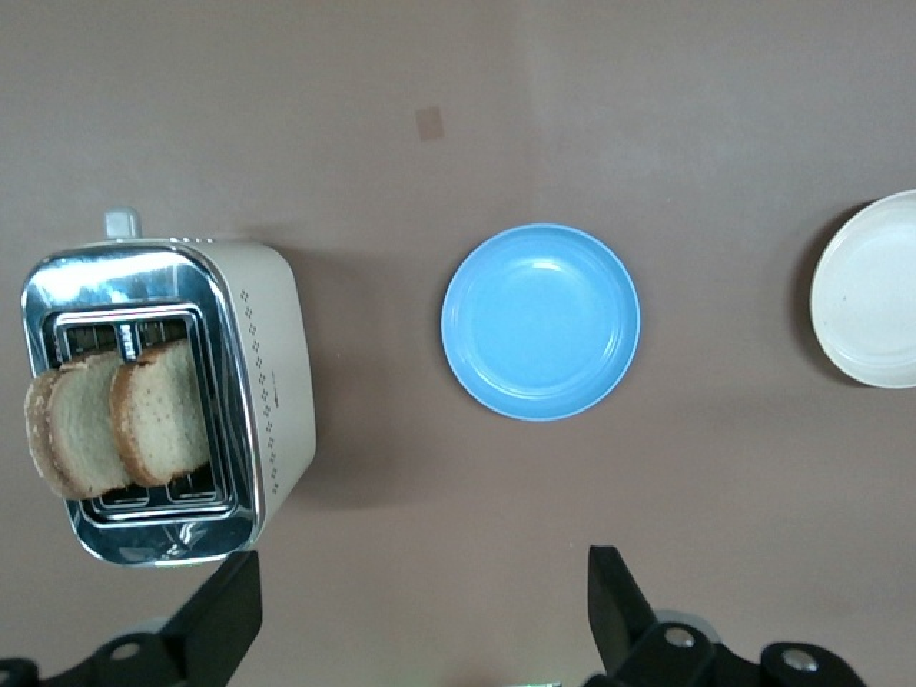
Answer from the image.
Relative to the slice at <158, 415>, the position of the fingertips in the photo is lower.
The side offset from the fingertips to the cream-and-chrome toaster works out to 8.9 inches to the left.
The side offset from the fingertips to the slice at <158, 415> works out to 8.1 inches to the left.
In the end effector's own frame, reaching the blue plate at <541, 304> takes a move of 3.5 inches to the right, 2.9 inches up and 16.0 inches forward.
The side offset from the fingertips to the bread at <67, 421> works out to 10.2 inches to the left.
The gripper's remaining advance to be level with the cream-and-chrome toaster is 9.1 inches.
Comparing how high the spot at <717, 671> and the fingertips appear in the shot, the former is lower.
